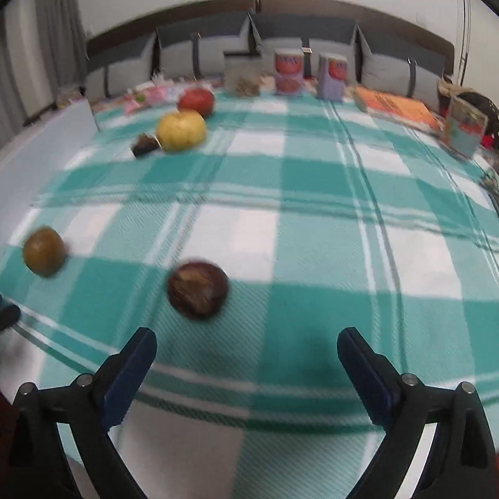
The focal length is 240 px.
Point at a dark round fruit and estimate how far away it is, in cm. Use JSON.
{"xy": [198, 286], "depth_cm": 14.1}
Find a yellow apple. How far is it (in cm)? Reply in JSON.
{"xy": [180, 130], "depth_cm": 25.5}
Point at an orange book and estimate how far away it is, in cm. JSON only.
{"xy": [407, 111], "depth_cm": 36.5}
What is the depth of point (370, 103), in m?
0.374
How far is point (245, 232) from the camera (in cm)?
19.4
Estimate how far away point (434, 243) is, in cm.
17.8
